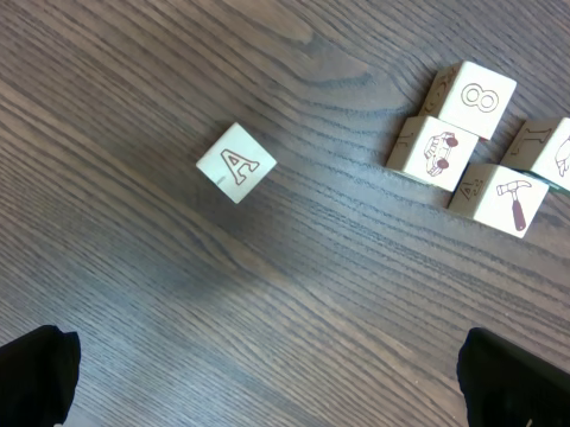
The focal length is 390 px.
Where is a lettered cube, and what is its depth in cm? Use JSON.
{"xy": [235, 164], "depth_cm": 19.3}
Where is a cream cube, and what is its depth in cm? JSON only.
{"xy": [557, 150], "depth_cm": 19.3}
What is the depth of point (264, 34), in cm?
21.0
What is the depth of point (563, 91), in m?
0.217
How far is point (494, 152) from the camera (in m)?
0.223
